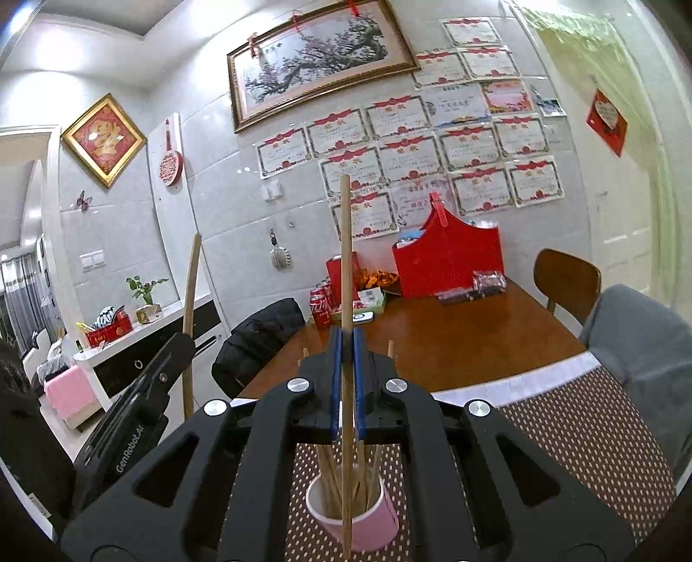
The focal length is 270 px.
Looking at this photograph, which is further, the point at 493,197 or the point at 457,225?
the point at 493,197

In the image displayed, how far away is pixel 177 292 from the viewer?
151.7cm

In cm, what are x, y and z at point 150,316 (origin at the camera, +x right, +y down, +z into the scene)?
(-95.2, 24.5, 101.6)

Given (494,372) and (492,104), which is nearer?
(494,372)

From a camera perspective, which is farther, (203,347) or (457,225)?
(203,347)

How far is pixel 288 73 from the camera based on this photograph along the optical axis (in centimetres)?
107.2

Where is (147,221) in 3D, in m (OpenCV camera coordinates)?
(-1.291, -0.286, 1.352)

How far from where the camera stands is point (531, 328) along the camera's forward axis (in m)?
0.54

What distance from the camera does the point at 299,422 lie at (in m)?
0.07

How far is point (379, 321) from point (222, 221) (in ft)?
3.36

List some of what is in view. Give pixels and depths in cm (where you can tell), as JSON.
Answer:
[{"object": "wooden table", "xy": [454, 333], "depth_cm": 66.0}, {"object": "brown dotted tablecloth", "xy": [583, 432]}, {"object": "grey chair", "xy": [639, 346]}]

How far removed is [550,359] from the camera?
1.308 ft

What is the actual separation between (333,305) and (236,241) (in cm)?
66.7

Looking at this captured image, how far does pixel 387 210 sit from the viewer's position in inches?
44.99

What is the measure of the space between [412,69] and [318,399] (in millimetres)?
1301

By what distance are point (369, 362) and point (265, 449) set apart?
5.2 cm

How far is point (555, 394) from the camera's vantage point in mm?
309

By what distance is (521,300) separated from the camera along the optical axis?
0.69m
